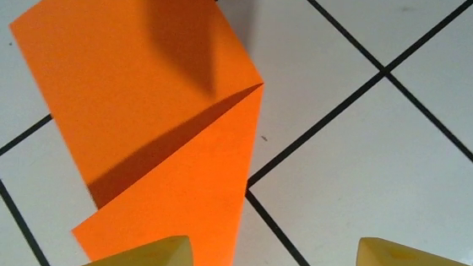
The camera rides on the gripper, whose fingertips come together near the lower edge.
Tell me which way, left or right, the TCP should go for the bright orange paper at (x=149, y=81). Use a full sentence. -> Compared with the jaws, the bright orange paper at (x=149, y=81) is off to the left.
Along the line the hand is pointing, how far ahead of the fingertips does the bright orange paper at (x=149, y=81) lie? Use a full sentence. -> The along-axis distance from the fingertips to the bright orange paper at (x=149, y=81) works out to 2.3 inches.
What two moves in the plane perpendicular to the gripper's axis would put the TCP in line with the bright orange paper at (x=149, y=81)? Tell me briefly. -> The gripper should go 1.9 inches left and 1.2 inches up.
